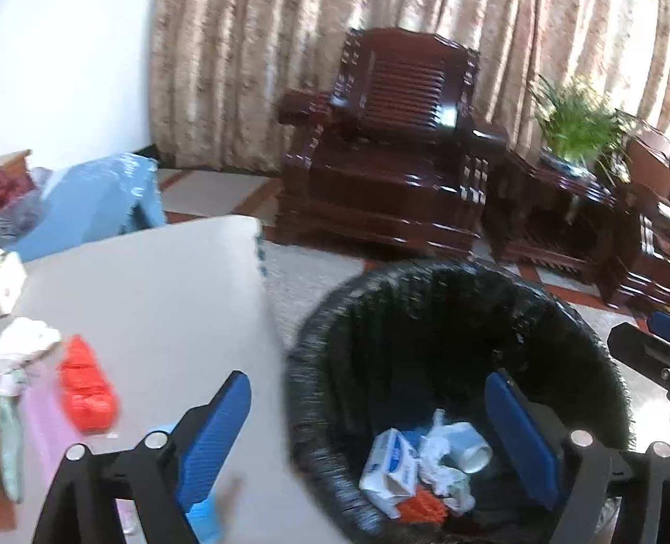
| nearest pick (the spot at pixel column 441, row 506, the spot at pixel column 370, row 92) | the spot at pixel column 441, row 506 |
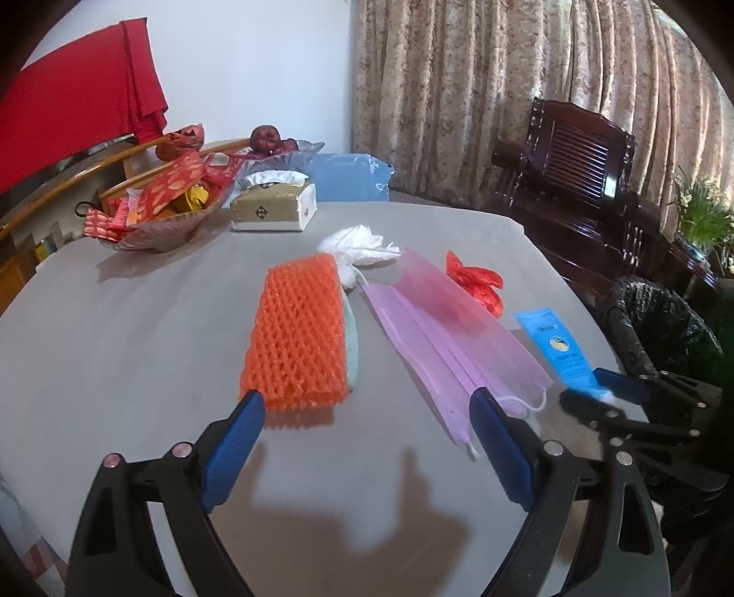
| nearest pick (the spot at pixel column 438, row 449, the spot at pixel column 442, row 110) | the spot at pixel column 438, row 449 |
